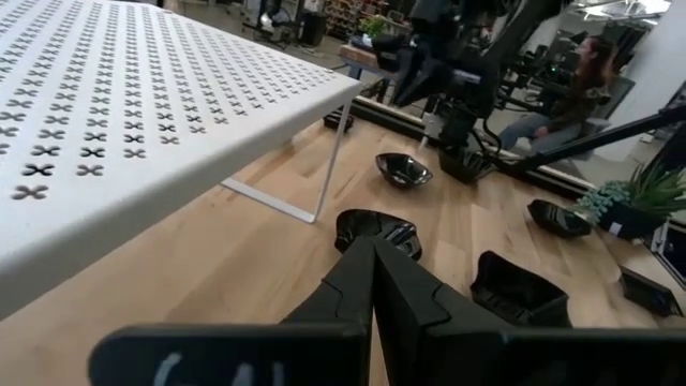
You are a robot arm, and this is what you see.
In the direction the gripper is pointing, how far off is the white perforated platform? Answer: That'd be 67 millimetres.
What's the sideways correction so the jaws line up with the white perforated platform? Answer: I'd say 101 millimetres to the left.
Tell me whether the hand should shift up or down, as the wrist camera sees it, to point at the white perforated platform. Answer: In the picture, up.
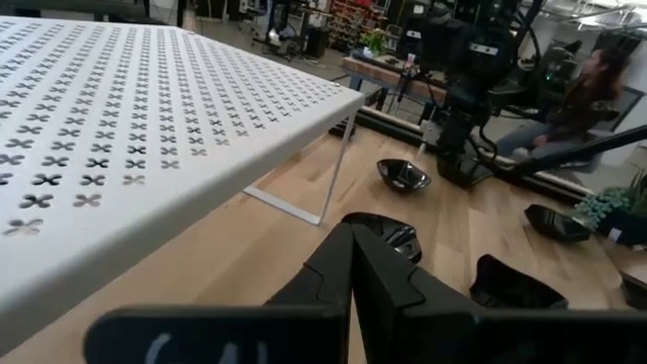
In the direction the gripper is pointing, how far off is the white perforated platform? Answer: That'd be 64 millimetres.
What's the sideways correction so the jaws line up with the white perforated platform? Answer: I'd say 95 millimetres to the left.
Tell me whether the hand should shift up or down, as the wrist camera sees it, to point at the white perforated platform. Answer: In the picture, up.
